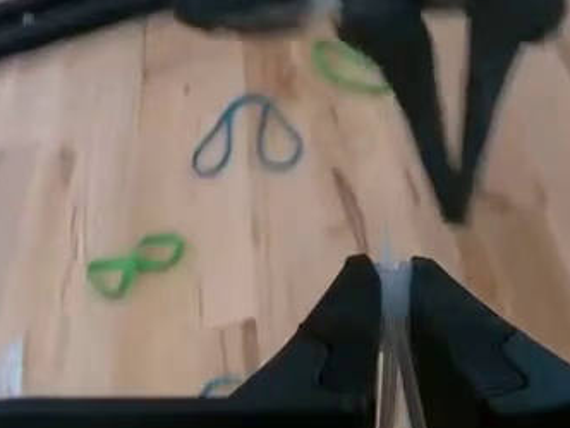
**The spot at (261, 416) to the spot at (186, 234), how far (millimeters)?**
about 343 millimeters

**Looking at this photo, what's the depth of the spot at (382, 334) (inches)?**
about 3.2 inches

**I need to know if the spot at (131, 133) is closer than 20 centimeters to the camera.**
no

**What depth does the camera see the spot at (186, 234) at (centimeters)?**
about 37.3 centimeters

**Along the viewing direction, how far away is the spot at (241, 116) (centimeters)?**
about 41.5 centimeters

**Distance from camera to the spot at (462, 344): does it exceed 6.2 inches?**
no

